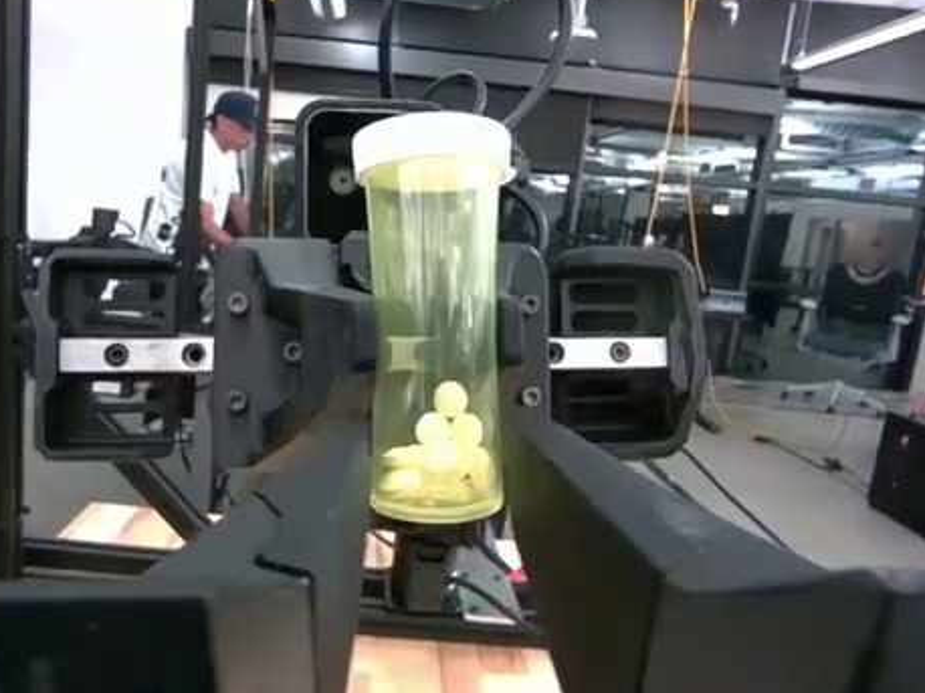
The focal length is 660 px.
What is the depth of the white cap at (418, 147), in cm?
10.6
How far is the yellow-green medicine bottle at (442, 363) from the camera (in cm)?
10.2
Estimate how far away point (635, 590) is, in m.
0.064
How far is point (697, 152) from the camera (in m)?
4.207
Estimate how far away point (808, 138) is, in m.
4.177
